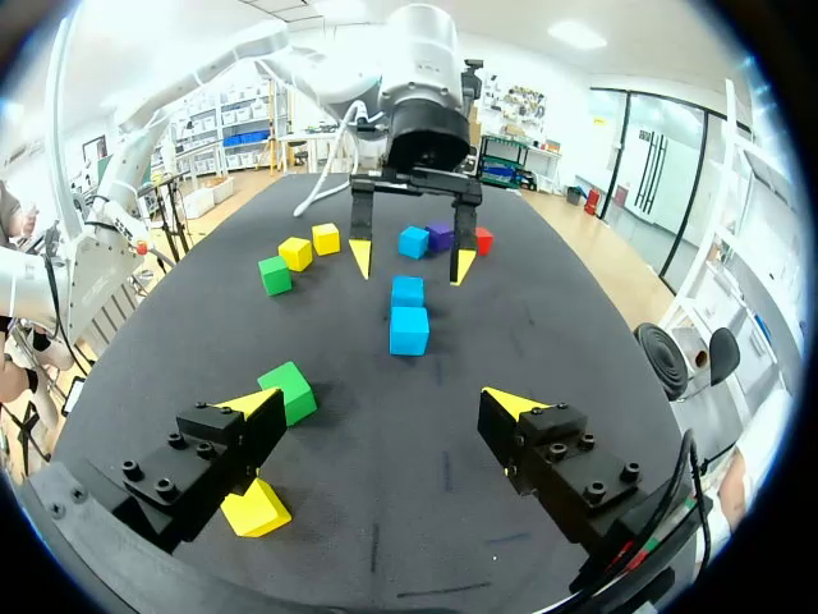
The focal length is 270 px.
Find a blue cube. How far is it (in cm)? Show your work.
Position in the image: (410, 320)
Opposite edges: (409, 307), (409, 354)
Size in pixels = 354 - 307 = 47 px
Real size ~ 4.1 cm
Distance from the camera = focal length * real size / size in pixels = 270 * 4.1 / 47 = 23.6 cm
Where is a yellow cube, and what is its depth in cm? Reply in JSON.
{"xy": [297, 250], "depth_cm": 30.3}
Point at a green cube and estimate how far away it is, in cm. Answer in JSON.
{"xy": [299, 402], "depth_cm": 16.4}
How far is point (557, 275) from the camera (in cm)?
35.6
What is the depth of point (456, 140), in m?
0.184
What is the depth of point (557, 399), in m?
0.196
